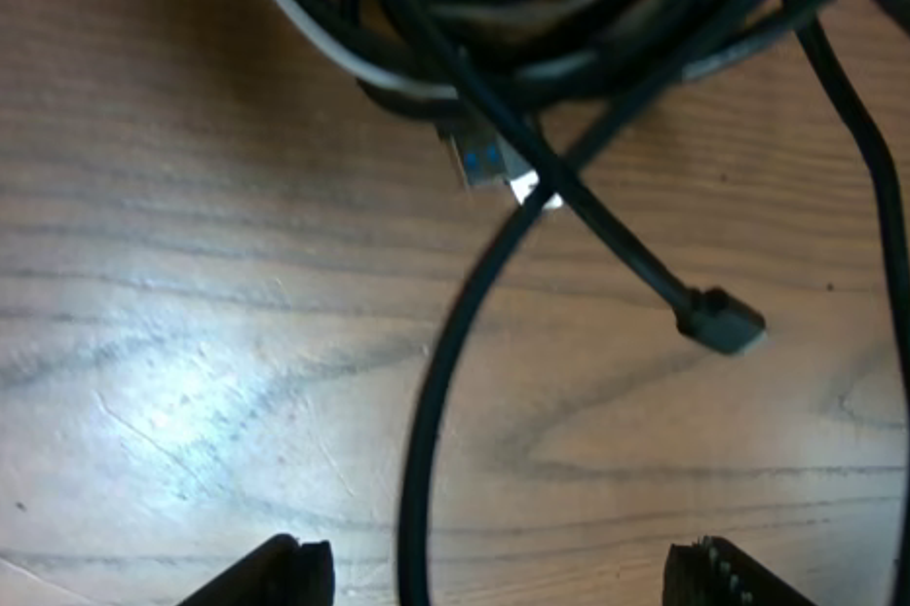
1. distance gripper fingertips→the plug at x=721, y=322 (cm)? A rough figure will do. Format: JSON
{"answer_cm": 15}
